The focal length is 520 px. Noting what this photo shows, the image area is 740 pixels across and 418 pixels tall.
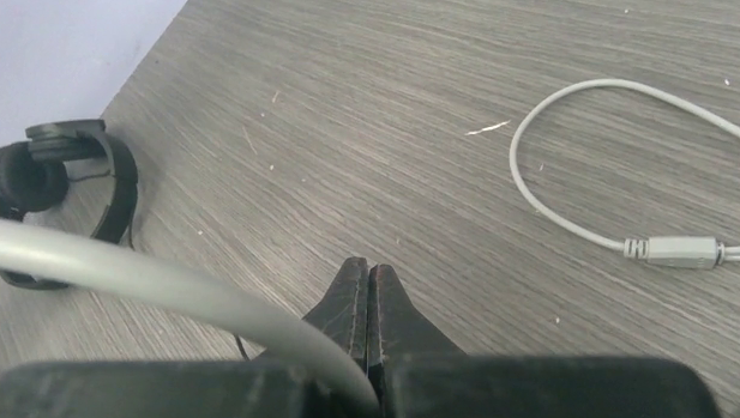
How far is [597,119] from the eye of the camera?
0.841ft

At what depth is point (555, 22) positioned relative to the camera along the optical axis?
11.64 inches

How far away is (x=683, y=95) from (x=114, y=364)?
26.9cm

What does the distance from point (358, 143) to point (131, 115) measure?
11.77 inches

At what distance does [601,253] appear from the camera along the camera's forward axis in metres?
0.228

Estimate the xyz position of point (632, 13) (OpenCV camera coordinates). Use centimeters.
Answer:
(14.0, -10.4, 27.2)

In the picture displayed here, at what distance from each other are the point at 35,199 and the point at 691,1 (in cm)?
54.3

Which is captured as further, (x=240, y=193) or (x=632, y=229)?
(x=240, y=193)

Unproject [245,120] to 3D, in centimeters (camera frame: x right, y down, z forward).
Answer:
(-9.9, -7.0, 41.4)

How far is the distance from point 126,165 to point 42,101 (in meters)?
0.250

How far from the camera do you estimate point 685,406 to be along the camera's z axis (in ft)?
0.105

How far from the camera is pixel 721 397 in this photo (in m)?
0.184

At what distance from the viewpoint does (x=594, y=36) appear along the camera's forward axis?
278 millimetres

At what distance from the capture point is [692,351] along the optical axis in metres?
0.195

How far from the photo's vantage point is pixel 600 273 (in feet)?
0.737

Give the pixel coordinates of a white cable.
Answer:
(116, 267)

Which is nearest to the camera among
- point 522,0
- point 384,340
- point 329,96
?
point 384,340

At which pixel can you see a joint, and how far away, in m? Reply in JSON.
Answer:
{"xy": [669, 249], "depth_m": 0.201}

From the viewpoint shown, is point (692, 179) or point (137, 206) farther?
point (137, 206)
